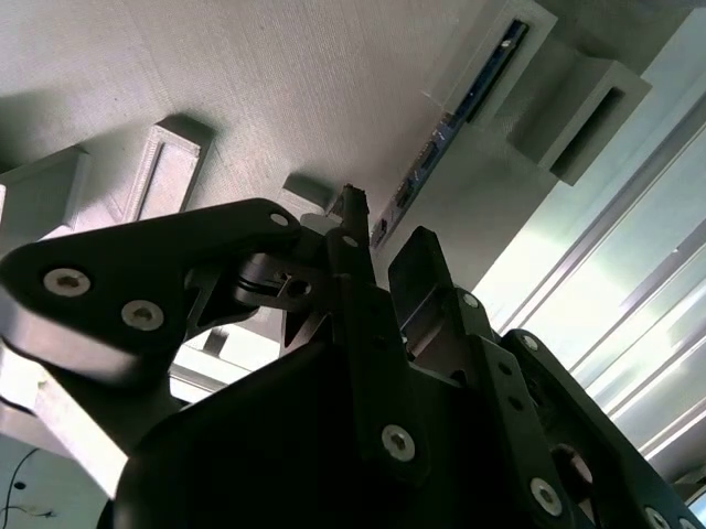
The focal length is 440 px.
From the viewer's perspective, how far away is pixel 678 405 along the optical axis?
8.86 inches

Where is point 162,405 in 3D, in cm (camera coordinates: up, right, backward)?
(-2.3, -3.0, -7.0)

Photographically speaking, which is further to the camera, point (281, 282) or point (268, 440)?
point (281, 282)

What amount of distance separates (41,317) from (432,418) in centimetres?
6.7

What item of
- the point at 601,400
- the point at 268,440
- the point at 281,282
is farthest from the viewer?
the point at 601,400

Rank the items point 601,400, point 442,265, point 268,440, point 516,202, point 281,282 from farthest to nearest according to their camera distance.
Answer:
1. point 601,400
2. point 516,202
3. point 442,265
4. point 281,282
5. point 268,440

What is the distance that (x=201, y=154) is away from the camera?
152 mm

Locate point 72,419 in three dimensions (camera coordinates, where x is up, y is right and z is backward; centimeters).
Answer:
(-2.4, -4.2, -6.5)

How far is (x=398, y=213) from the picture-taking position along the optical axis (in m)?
0.148

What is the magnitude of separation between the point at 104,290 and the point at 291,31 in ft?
0.348

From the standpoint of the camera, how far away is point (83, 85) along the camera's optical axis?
14.8 cm

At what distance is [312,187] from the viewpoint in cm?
16.4

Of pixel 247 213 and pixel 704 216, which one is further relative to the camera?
pixel 704 216

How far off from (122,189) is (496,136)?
0.462 feet

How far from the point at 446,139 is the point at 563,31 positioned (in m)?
0.054

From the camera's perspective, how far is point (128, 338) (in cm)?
6.7

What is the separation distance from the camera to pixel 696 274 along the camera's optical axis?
0.190 metres

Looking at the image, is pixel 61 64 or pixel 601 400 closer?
pixel 61 64

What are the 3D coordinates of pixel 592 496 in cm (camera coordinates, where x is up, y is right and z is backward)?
(-4.7, 4.8, -8.6)

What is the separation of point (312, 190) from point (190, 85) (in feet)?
0.179

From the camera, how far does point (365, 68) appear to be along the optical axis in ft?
0.476

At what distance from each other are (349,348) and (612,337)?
0.177m

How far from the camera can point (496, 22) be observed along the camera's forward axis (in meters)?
0.118
